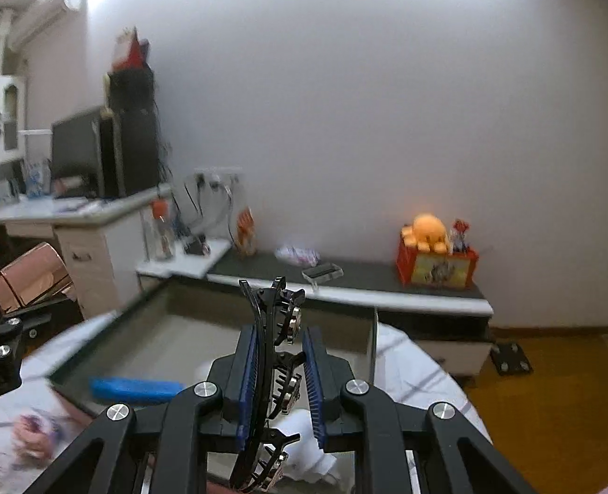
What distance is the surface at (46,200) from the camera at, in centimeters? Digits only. 116.8
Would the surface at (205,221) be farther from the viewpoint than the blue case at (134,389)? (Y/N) Y
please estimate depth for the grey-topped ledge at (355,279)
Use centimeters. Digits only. 113.7
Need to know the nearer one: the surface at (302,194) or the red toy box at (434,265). red toy box at (434,265)
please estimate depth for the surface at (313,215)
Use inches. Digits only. 50.2
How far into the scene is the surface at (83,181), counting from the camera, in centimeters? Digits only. 124.4
